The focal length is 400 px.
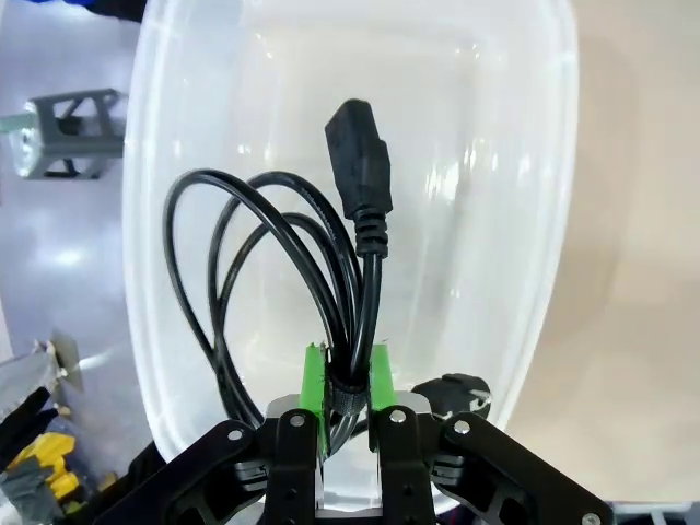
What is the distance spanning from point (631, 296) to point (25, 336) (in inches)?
124.97

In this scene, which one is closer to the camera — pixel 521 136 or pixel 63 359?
pixel 521 136

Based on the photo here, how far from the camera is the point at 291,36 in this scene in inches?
11.12

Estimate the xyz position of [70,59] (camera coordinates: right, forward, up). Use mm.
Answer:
(-1411, 1445, 1063)

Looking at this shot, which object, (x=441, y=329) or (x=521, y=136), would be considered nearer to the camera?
(x=521, y=136)

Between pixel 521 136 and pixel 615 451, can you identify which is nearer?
pixel 521 136

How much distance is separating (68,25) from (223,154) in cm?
212.2

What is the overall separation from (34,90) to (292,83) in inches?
92.52

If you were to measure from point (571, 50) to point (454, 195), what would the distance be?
0.14 metres

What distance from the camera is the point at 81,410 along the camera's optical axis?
6.838 ft

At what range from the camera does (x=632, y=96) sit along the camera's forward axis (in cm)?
21.9

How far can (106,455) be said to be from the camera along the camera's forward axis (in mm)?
2133

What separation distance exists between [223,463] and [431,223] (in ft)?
0.76

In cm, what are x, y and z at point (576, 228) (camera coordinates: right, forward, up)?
(16.7, 25.8, 3.0)

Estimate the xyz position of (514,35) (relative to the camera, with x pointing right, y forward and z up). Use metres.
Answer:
(0.120, 0.235, 0.170)

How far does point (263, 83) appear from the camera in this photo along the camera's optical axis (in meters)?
0.29

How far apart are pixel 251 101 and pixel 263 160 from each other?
49 mm

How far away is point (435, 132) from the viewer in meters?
0.27

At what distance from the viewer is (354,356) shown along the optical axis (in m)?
0.14

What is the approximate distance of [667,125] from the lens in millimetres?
214

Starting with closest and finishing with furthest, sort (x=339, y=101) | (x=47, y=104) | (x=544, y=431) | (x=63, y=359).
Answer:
1. (x=339, y=101)
2. (x=544, y=431)
3. (x=47, y=104)
4. (x=63, y=359)

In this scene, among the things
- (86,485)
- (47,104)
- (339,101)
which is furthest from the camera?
(86,485)

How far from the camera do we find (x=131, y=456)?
2.02 metres
